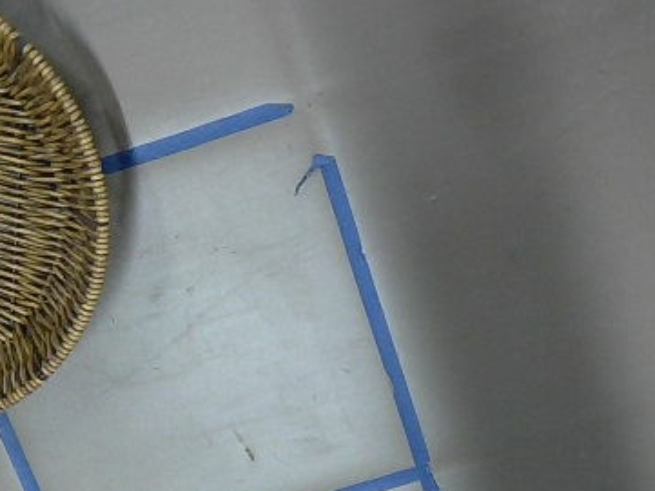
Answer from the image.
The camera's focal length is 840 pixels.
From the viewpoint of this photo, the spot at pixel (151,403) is 50.5 centimetres away.
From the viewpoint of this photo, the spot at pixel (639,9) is 45.8 centimetres away.
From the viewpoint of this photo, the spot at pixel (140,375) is 50.1 centimetres away.
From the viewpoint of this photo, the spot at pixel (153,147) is 47.6 centimetres away.
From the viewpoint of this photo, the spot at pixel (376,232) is 48.3 centimetres away.
